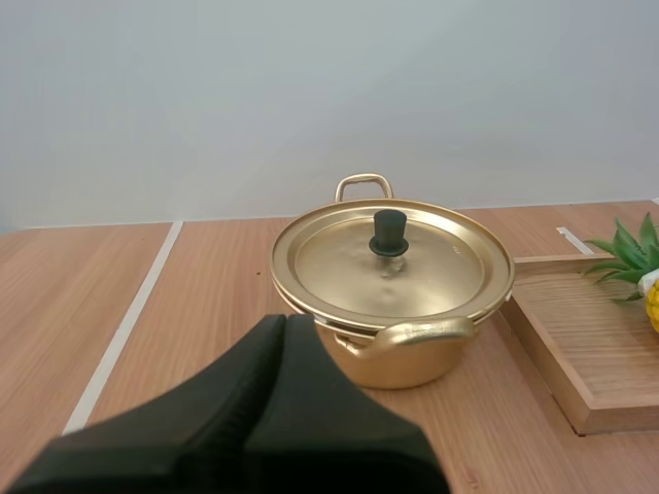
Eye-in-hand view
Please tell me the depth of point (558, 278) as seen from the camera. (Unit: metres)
The camera is 0.365 m from point (558, 278).
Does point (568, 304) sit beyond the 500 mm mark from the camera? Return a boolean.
false
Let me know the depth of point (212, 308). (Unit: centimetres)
About 34.9 cm.
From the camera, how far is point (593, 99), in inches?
I'd estimate 17.5 in.
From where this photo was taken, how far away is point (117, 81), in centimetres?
Roughly 39.5 cm from the viewpoint.
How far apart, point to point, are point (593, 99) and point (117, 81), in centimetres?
I get 50.9 cm.
